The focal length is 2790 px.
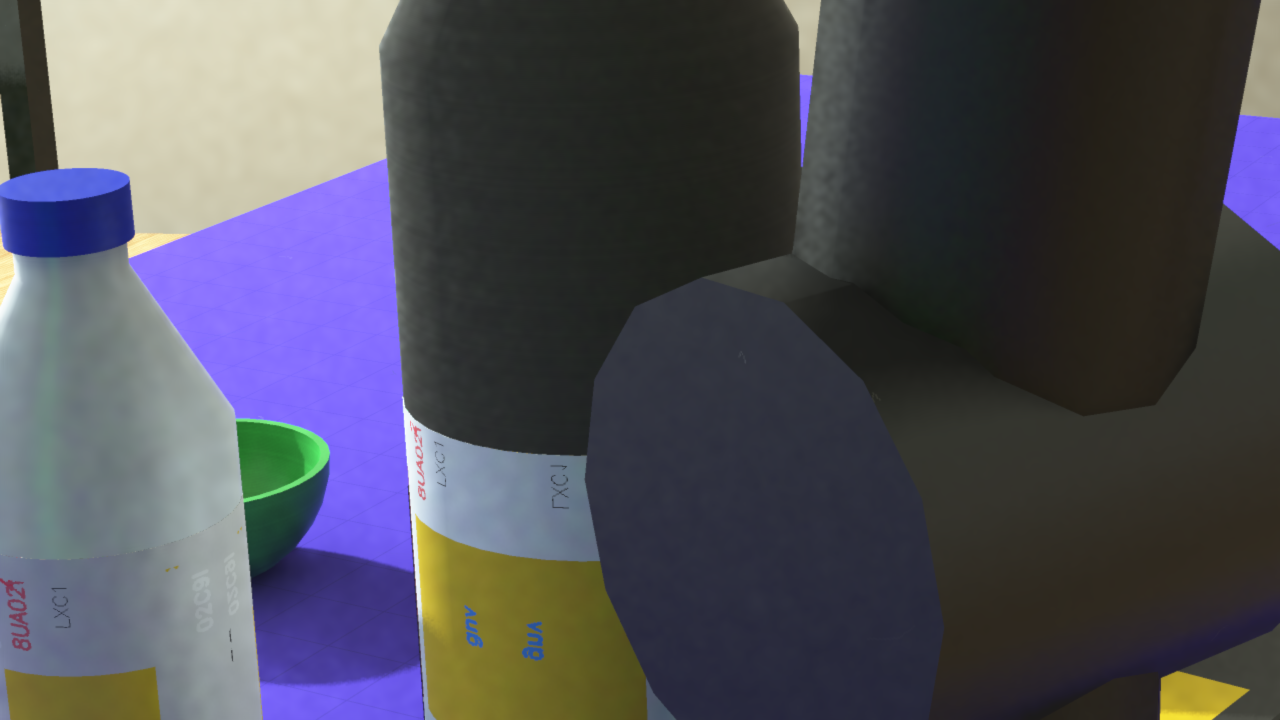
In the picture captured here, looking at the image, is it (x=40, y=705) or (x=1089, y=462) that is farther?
(x=40, y=705)

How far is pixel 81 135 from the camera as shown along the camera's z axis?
379.9 centimetres

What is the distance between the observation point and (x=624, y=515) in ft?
1.706

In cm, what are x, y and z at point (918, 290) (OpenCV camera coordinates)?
(4.7, -1.2, 46.8)

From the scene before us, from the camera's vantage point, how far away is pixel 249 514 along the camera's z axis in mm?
881

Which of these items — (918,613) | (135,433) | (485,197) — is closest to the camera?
(918,613)

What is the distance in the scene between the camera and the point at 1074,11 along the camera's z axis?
441mm

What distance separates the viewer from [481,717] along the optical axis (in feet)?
1.960

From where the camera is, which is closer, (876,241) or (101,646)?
(876,241)

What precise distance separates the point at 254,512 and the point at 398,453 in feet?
0.484

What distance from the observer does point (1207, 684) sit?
72.3 cm

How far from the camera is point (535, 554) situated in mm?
577

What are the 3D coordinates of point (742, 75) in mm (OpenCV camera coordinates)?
(20, -57, 556)

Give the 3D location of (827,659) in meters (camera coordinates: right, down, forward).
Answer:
(0.032, 0.052, 0.481)

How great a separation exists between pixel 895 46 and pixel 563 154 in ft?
0.356

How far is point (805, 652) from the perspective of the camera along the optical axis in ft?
1.592

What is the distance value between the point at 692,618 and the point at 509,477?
0.077 meters

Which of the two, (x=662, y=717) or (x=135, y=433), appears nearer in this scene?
(x=662, y=717)

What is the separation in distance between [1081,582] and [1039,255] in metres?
0.057

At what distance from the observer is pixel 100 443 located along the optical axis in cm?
62.6

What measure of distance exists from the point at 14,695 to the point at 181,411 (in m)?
0.077

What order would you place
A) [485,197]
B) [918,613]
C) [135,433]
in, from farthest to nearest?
[135,433], [485,197], [918,613]

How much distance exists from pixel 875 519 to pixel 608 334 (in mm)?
112
